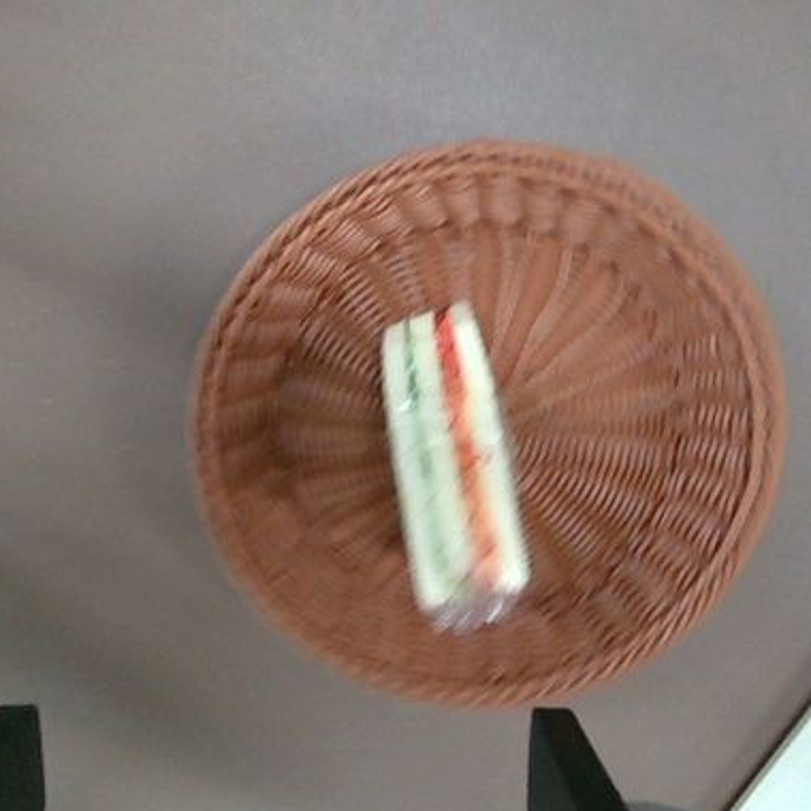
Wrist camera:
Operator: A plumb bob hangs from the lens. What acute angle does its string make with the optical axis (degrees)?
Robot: 14 deg.
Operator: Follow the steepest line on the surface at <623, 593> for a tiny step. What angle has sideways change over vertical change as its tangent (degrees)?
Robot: 33 deg.
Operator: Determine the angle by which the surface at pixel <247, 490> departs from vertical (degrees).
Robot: 33 deg.
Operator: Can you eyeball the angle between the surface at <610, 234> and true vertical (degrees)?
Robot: 28 deg.
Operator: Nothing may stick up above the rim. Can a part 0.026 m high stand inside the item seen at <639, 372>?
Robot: Yes.
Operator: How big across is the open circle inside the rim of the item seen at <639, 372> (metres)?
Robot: 0.275 m.
